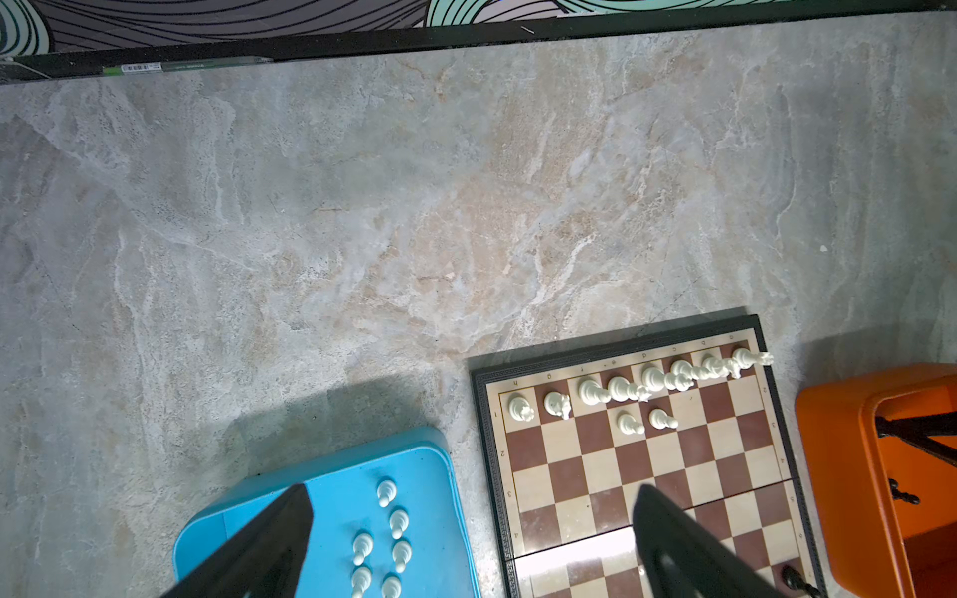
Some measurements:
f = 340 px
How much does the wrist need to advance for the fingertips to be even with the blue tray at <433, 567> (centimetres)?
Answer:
10.0
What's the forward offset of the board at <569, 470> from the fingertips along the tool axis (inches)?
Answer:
5.5
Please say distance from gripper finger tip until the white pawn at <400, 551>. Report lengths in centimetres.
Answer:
23.2
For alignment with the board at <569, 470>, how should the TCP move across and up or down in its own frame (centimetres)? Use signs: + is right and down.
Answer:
[8.7, 16.0]
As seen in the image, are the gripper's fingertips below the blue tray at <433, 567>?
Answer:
no
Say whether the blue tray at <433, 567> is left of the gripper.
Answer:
yes
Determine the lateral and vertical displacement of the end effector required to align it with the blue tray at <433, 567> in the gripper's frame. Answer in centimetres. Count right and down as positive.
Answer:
[-3.0, 22.1]
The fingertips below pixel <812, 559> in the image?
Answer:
no
